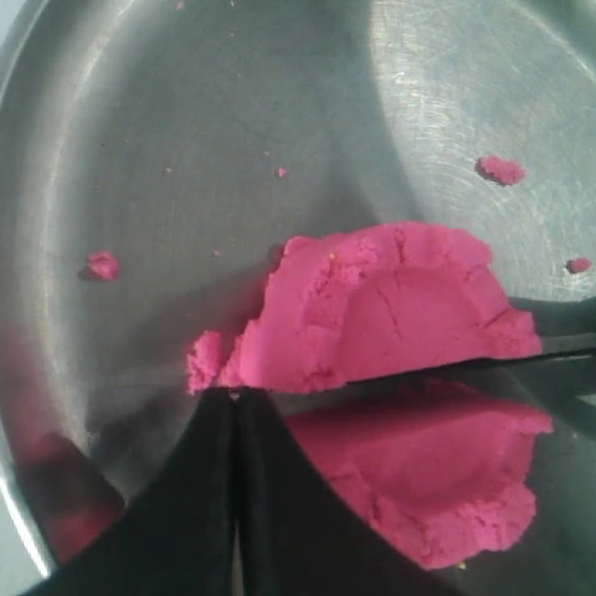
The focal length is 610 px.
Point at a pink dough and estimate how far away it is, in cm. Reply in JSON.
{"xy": [430, 462], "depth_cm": 13.4}
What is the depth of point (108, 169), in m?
0.149
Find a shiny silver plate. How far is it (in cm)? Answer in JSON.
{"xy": [139, 123], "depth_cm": 15.5}
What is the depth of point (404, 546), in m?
0.124
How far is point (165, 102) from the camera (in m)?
0.159
